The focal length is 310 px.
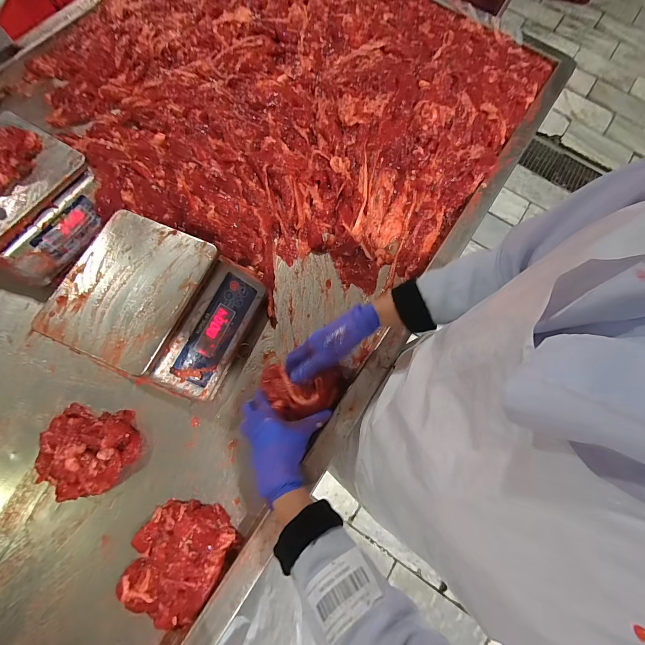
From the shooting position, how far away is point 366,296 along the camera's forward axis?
1.932ft

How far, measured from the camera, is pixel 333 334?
1.421 feet

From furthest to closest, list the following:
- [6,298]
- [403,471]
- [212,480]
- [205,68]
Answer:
[205,68]
[6,298]
[212,480]
[403,471]

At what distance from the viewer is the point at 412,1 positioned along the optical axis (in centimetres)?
74.8

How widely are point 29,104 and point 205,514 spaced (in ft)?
3.086

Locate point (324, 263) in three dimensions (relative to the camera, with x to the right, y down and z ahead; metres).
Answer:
(0.004, -0.116, 0.612)

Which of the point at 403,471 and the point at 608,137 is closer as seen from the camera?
the point at 403,471

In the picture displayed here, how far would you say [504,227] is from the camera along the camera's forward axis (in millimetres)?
1581

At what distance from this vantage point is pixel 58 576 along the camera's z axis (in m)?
0.448

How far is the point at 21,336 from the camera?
0.550m

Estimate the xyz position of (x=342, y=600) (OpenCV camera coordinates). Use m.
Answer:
(0.019, 0.261, 0.293)

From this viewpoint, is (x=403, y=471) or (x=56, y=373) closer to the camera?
(x=403, y=471)

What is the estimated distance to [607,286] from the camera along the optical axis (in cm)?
15.8

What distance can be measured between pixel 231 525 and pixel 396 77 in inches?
34.88

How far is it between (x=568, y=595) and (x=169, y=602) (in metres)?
0.497

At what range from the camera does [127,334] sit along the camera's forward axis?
441mm

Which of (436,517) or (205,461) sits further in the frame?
(205,461)

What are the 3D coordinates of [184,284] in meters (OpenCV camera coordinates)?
(-0.207, -0.058, 0.468)

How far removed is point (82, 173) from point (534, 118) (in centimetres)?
90.3

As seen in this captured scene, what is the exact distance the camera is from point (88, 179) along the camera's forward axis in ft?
1.813

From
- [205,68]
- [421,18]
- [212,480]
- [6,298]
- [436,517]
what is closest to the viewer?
[436,517]

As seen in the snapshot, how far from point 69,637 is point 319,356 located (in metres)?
0.512

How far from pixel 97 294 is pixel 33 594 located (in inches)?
16.92
